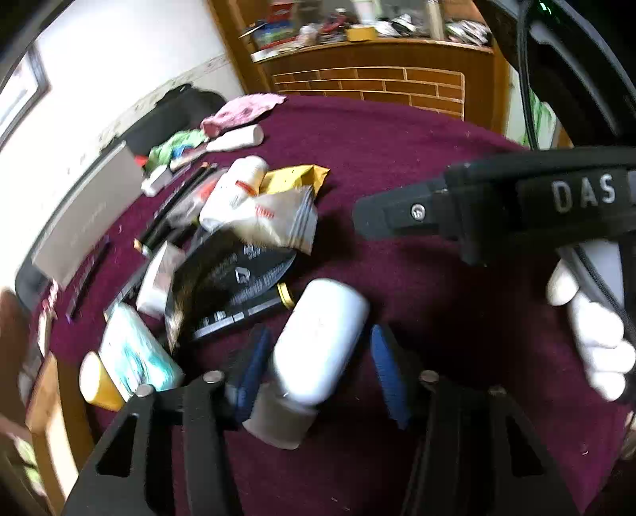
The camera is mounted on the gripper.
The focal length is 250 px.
The point at column 281, row 428 sits 9.0 cm from the camera.
The range from the camera to the point at column 348, row 214 is 19.2 cm.
Along the camera's viewing axis, the point at column 262, row 346 is 9.9 cm out.
Looking through the camera, the point at column 384, row 249 is about 16.6 cm away.
